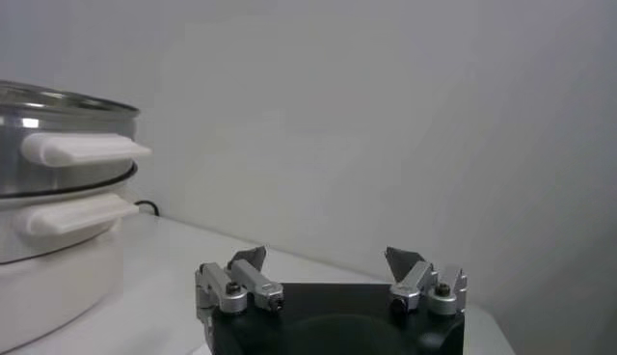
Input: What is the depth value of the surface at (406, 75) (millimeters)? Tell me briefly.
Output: The distance from the camera to the surface at (406, 75) is 495 millimeters.
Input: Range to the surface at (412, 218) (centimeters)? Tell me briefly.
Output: The distance between the lens and the surface at (412, 218) is 52.4 centimeters.
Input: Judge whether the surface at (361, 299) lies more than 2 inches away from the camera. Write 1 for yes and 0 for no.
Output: 1
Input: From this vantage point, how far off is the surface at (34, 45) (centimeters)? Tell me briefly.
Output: In camera coordinates, the surface at (34, 45) has a depth of 65.7 centimeters.
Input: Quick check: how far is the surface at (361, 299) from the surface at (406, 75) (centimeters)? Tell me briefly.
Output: The 3D distance between the surface at (361, 299) and the surface at (406, 75) comes to 42.5 centimeters.
